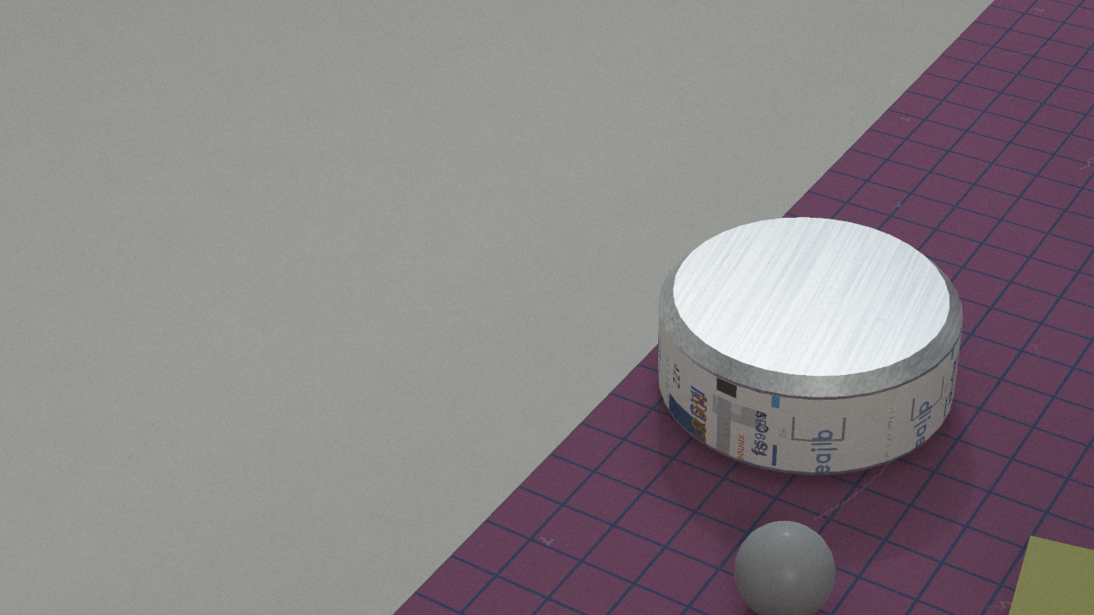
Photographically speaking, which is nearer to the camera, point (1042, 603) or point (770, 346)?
point (1042, 603)

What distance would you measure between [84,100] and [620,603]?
1.68 meters

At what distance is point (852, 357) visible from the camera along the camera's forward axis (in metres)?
0.49

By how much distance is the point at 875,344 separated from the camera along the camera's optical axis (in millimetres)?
499

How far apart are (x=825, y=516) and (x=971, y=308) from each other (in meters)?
0.11

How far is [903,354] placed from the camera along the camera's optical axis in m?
0.49

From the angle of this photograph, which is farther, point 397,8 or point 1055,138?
point 397,8

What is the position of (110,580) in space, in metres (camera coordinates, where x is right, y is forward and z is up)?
(-0.335, 1.421, -0.210)

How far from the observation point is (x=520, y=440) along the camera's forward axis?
1542 mm

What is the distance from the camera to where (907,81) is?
2.02 m

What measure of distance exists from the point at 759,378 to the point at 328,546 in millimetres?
994

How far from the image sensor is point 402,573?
141.7 cm

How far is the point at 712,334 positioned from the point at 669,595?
0.07 meters

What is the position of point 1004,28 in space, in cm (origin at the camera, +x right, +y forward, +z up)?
(17.8, 71.9, 10.9)

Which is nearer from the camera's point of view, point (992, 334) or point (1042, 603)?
point (1042, 603)

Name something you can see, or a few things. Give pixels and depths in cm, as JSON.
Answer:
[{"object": "can", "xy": [808, 346], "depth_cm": 49.9}]

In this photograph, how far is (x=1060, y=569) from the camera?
0.47 m

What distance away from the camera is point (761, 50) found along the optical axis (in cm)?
208.5
